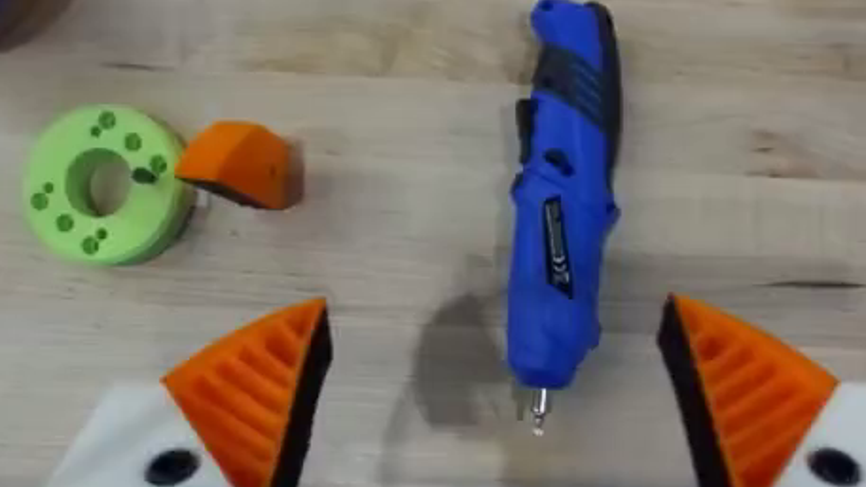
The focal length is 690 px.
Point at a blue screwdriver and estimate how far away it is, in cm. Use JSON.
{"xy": [561, 198], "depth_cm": 34.8}
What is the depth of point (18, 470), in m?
0.392
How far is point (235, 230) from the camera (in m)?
0.395
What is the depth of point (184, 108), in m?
0.399
